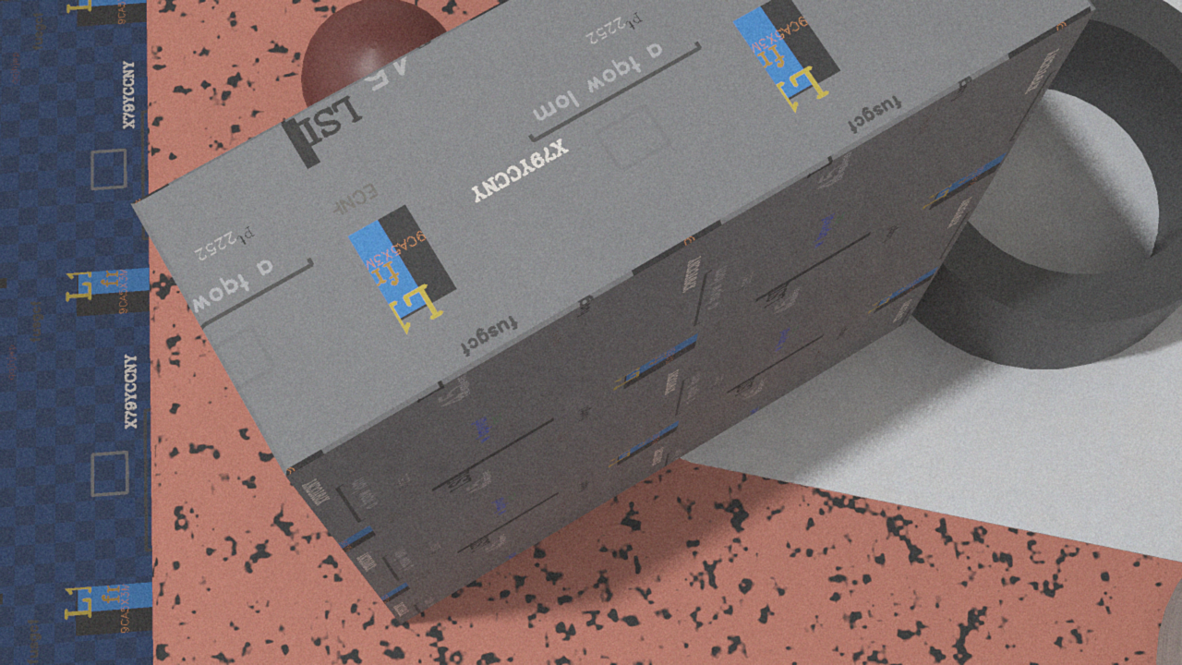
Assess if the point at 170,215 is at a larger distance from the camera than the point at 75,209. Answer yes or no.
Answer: no
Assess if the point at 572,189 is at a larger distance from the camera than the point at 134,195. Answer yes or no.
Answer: no
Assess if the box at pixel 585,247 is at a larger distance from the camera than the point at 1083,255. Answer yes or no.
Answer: no
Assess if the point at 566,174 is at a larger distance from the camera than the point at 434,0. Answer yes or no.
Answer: no
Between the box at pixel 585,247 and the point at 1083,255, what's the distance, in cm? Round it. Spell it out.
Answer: twenty-six centimetres
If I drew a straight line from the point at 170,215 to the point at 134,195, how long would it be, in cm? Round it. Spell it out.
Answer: one hundred twenty-seven centimetres
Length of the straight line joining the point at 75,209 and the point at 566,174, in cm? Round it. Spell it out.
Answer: one hundred thirty centimetres
